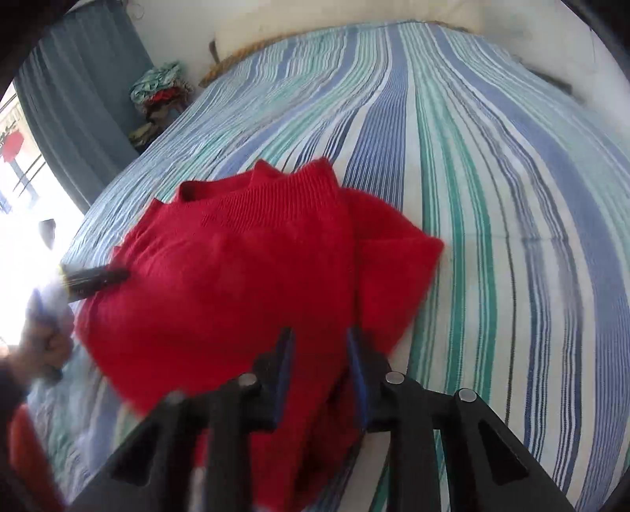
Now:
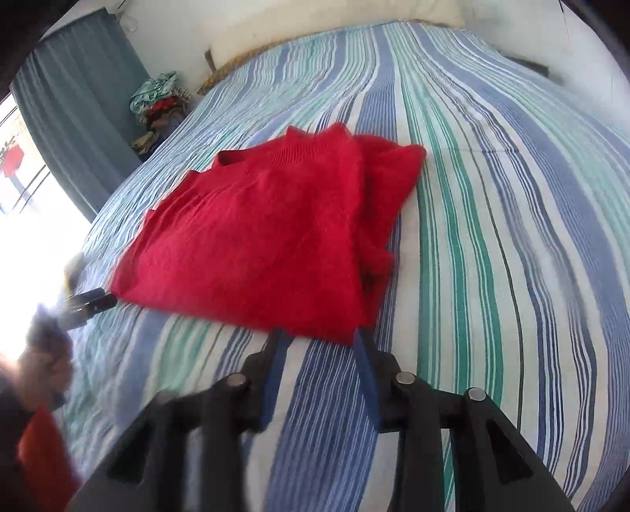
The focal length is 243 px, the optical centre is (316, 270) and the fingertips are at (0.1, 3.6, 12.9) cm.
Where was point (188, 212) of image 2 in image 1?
[145, 263]
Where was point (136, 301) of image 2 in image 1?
[98, 362]
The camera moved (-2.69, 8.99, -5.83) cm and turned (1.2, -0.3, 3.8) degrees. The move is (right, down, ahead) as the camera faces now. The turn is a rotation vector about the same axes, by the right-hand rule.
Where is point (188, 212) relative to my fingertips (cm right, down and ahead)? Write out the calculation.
Same point in image 1: (145, 263)
Lens distortion: too large to triangulate
Depth ≈ 27.0 cm
Right of the camera ≈ -16.1 cm
Down from the camera ≈ -7.3 cm
From the fingertips = (right, down, depth) - fingertips = (-16.1, -7.3, 27.0) - (0.1, 3.6, 12.9) = (-16.2, -10.9, 14.1) cm
Between the fingers? no
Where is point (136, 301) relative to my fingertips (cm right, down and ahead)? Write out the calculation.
Same point in image 1: (98, 362)
Lens distortion: too large to triangulate
Depth ≈ 23.2 cm
Right of the camera ≈ -21.6 cm
Down from the camera ≈ 3.8 cm
From the fingertips = (right, down, depth) - fingertips = (-21.6, 3.8, 23.2) - (0.1, 3.6, 12.9) = (-21.7, 0.2, 10.3) cm
Between the fingers? no
